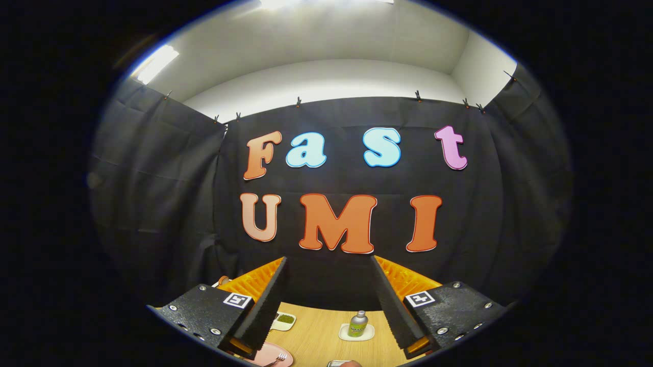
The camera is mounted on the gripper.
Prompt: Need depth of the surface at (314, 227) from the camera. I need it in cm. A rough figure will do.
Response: Approximately 72 centimeters

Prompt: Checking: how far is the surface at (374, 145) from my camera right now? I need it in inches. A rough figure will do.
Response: Approximately 28 inches

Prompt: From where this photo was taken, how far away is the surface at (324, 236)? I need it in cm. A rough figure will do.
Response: Approximately 70 centimeters

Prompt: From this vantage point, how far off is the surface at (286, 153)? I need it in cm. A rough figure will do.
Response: Approximately 83 centimeters

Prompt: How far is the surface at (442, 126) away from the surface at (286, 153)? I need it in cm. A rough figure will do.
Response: Approximately 83 centimeters

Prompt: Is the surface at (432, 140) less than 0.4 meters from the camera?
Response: No

